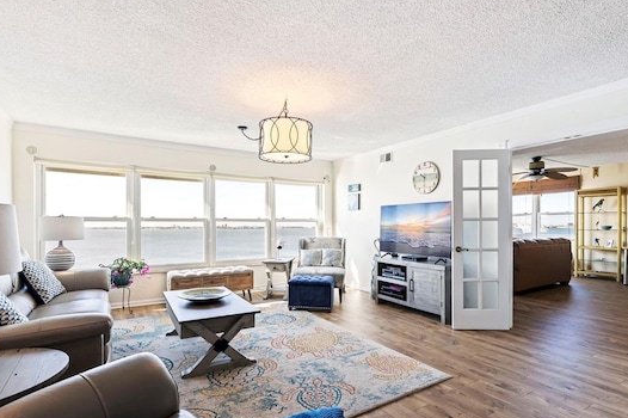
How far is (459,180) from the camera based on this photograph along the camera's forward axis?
3907mm

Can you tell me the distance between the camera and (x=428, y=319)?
4216mm

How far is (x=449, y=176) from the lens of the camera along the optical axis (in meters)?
4.60

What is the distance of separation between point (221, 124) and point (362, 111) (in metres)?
1.72

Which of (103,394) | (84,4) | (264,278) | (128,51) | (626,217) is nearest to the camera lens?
(103,394)

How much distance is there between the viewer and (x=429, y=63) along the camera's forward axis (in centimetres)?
277

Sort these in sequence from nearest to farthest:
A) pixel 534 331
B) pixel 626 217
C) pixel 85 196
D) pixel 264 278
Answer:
1. pixel 534 331
2. pixel 85 196
3. pixel 264 278
4. pixel 626 217

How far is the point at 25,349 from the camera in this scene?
5.75 ft

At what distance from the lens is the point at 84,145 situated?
187 inches

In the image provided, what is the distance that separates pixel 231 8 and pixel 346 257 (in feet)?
16.2

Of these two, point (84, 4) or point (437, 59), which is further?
point (437, 59)

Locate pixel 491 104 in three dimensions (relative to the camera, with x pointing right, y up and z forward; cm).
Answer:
(182, 107, 368)

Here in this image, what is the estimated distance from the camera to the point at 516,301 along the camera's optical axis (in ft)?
17.3

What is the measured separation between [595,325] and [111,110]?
19.3ft

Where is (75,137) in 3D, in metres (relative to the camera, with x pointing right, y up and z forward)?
(-3.16, 0.94, 4.70)

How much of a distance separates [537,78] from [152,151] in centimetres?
479

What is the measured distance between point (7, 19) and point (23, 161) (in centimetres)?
289

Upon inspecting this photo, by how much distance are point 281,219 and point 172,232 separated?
6.11 ft

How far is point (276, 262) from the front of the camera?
5.41 meters

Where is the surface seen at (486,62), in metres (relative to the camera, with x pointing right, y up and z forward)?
(1.32, 1.11, 2.75)

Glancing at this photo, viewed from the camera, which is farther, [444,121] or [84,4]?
[444,121]

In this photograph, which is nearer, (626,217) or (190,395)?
(190,395)

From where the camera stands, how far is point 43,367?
154 centimetres
